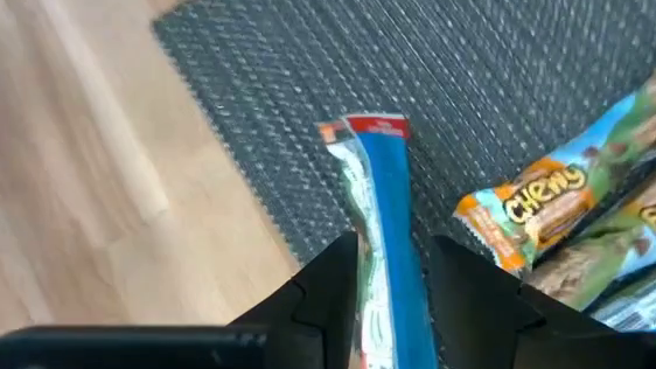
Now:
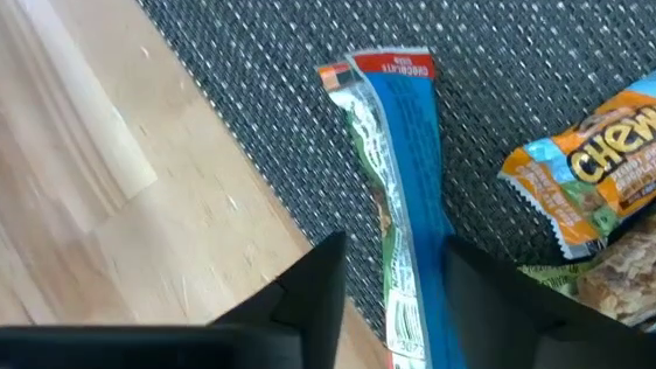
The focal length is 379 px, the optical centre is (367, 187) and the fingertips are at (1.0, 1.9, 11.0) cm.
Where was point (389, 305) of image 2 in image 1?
[365, 314]
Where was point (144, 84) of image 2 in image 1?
[167, 126]
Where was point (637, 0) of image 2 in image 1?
[554, 93]
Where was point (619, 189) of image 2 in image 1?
[538, 229]
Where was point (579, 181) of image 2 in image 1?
[511, 222]
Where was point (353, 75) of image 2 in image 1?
[347, 133]
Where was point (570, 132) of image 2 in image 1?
[506, 185]
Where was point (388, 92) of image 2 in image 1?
[372, 147]
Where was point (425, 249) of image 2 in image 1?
[396, 270]
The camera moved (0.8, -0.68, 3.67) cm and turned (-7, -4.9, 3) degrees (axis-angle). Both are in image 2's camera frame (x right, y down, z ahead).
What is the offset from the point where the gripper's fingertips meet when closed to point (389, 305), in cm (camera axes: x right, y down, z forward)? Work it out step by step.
In image 1: (365, 314)
Lens distortion: small
With the camera's turn undone = (365, 314) rotated by (7, 4.9, -3) degrees = (402, 264)
Disparity in y = 264 - 305 = -41 px
Pixels from centre = 264 - 187 = 77 px
Depth = (focal length * move down - pixels from centre * move ahead) / disparity = (379 * (-0.68) - 77 * 3.67) / (-41) = (-257.72 - 282.59) / (-41) = -540.31 / (-41) = 13.2 cm
Right of the camera = (x - centre x) * depth / focal length = (389 - 367) * 13.2 / 379 = 0.8 cm
Down from the camera = (y - centre y) * depth / focal length = (305 - 187) * 13.2 / 379 = 4.1 cm
From the fingertips = (right, down, depth) - fingertips = (0.8, 4.1, 13.2) - (1.0, 1.9, 11.0) = (-0.2, 2.2, 2.2) cm
Between the fingers? no
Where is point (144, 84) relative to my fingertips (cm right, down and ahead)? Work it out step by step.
In image 1: (167, 126)
Lens distortion: small
With the camera's turn undone = (167, 126) rotated by (7, 4.9, -3) degrees = (198, 91)
Disparity in x = 198 - 144 = 54 px
Pixels from centre = 198 - 367 = -169 px
Depth = (focal length * move right - pixels from centre * move ahead) / disparity = (379 * 0.8 - (-169) * 3.67) / 54 = (303.2 - (-620.23)) / 54 = 923.43 / 54 = 17.1 cm
Right of the camera = (x - centre x) * depth / focal length = (144 - 367) * 17.1 / 379 = -10.1 cm
Down from the camera = (y - centre y) * depth / focal length = (84 - 187) * 17.1 / 379 = -4.6 cm
From the fingertips = (right, down, depth) - fingertips = (-10.1, -4.6, 17.1) - (1.0, 1.9, 11.0) = (-11.1, -6.5, 6.1) cm
Between the fingers? no
